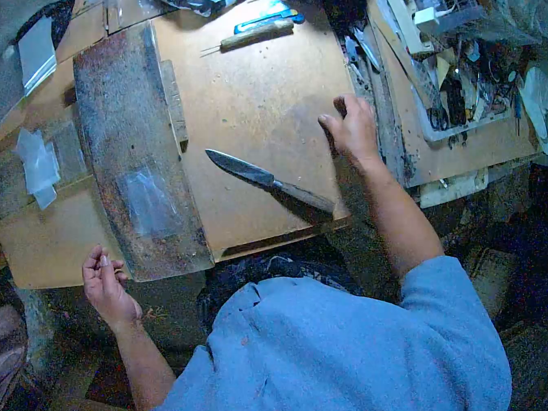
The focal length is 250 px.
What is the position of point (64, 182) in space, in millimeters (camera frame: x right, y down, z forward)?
(-427, -43, 381)

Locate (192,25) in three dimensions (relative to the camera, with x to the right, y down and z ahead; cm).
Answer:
(-15.4, -35.6, 38.2)

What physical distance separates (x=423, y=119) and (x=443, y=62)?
174 mm

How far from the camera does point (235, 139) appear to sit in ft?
1.448

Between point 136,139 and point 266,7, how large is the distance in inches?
14.30

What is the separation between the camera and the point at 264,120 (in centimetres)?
44.0

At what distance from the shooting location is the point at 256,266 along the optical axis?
469mm

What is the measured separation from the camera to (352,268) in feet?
1.372

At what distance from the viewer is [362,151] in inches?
14.86

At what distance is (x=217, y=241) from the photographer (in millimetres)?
477

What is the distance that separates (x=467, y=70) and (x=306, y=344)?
2.319 feet

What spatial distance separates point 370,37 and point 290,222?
439mm

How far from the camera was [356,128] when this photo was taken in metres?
0.384

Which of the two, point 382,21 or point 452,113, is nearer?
point 382,21

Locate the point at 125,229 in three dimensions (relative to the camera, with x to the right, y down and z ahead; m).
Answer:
(-0.273, 0.047, 0.404)

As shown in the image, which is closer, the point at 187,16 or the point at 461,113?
the point at 187,16

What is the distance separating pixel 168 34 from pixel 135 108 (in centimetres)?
18.6

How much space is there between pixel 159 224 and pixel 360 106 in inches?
16.04

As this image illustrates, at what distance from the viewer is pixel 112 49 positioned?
31.2 cm

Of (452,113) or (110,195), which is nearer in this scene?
(110,195)

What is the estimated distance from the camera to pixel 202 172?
44.7 centimetres
